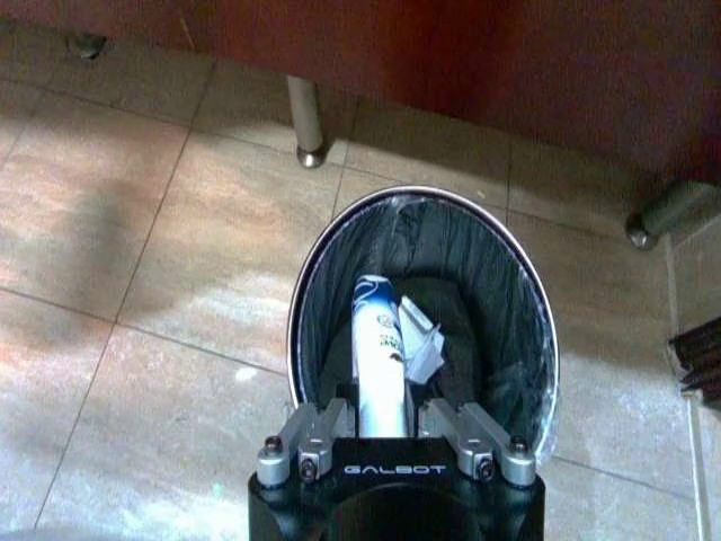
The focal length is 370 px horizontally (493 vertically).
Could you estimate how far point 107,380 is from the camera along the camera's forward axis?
0.567 meters

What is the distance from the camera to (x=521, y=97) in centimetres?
43.4

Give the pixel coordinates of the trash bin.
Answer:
[512,293]

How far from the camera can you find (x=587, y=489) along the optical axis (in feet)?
1.723

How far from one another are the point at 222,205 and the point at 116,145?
23.8 cm

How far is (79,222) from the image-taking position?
64.8cm

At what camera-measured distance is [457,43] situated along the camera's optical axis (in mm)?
407

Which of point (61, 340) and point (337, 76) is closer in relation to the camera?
point (337, 76)

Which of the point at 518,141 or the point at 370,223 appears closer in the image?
the point at 370,223

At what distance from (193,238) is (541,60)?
563 mm

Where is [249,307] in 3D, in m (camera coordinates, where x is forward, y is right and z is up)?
(0.607, -0.188, -0.036)

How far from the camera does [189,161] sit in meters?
0.688

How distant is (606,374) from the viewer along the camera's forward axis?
575 mm

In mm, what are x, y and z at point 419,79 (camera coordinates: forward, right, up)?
(452, 70, 183)

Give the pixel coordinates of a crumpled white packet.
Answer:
(419, 339)

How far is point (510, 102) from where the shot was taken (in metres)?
0.441

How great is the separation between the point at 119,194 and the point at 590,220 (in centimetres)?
85.4

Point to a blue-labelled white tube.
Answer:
(380, 361)

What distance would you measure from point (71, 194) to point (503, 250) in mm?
741

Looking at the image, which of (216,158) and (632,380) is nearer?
(632,380)
